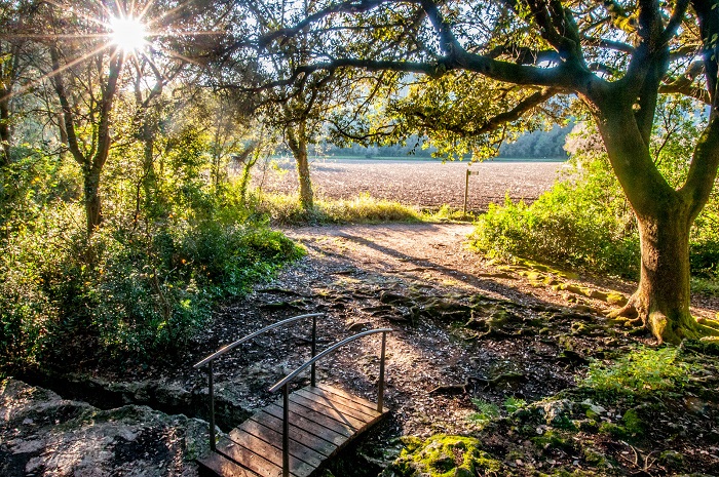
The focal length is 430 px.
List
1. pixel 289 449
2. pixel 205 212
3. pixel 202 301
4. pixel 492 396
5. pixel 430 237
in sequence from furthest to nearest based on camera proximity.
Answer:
pixel 430 237
pixel 205 212
pixel 202 301
pixel 492 396
pixel 289 449

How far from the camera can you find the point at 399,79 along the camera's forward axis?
9.09 meters

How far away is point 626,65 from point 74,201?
35.6ft

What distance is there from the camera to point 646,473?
3713 mm

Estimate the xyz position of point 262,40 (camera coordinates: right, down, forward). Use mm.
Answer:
(-1490, -3043, 6617)

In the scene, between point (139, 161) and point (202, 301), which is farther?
point (202, 301)

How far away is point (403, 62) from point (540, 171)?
49391 millimetres

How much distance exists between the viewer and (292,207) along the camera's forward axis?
17.3 m

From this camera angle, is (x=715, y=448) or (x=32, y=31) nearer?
(x=715, y=448)

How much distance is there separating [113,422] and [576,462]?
4691mm

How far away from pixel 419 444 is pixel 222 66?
254 inches

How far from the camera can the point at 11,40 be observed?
763cm

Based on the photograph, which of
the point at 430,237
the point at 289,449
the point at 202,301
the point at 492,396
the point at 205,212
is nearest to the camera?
the point at 289,449

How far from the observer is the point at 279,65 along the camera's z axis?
26.1 ft

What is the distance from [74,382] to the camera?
229 inches

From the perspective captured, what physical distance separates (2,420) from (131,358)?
154 cm

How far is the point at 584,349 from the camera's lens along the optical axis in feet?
21.0

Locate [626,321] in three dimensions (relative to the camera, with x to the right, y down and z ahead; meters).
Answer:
(4.41, 1.38, 7.12)

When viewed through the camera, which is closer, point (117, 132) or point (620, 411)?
point (620, 411)

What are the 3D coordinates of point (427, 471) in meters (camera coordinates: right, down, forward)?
(0.58, 1.97, 3.64)

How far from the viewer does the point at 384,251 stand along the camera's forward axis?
41.6 ft

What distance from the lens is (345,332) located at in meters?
7.01

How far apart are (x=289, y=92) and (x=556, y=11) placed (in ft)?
15.4
